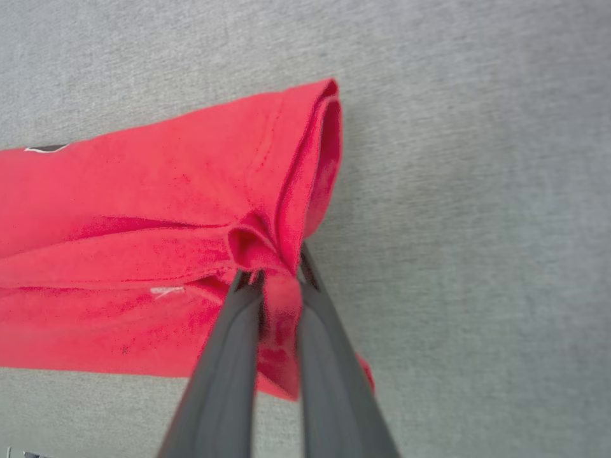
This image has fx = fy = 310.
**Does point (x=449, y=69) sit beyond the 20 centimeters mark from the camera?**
No.

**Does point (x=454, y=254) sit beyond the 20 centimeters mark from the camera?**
No.

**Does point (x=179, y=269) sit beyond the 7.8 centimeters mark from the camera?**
Yes.

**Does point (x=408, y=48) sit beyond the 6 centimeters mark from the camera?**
Yes.

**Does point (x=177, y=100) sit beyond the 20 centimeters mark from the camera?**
No.

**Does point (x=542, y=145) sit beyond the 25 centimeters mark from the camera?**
No.

